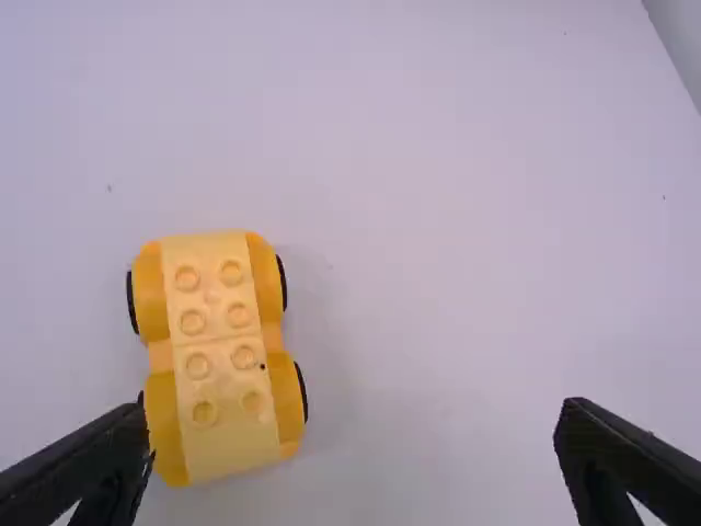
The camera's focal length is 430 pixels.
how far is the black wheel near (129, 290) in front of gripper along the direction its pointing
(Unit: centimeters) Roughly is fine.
Around 7 cm

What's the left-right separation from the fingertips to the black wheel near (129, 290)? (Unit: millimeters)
Left 86 mm

